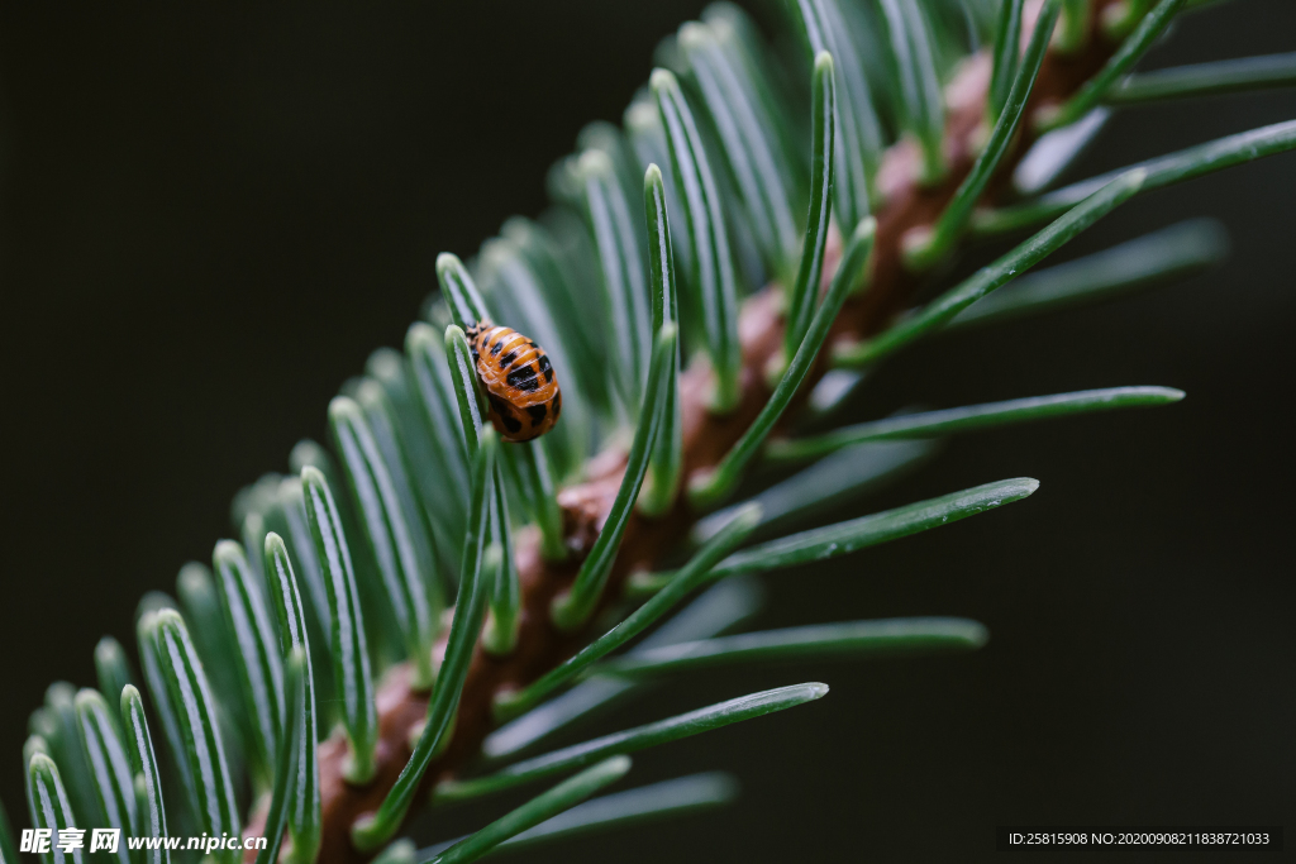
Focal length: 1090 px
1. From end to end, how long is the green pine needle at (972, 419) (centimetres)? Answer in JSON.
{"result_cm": 2.1}
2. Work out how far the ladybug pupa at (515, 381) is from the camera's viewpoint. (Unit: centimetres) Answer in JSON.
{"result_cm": 5.4}
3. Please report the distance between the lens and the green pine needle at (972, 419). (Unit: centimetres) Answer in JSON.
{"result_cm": 5.4}
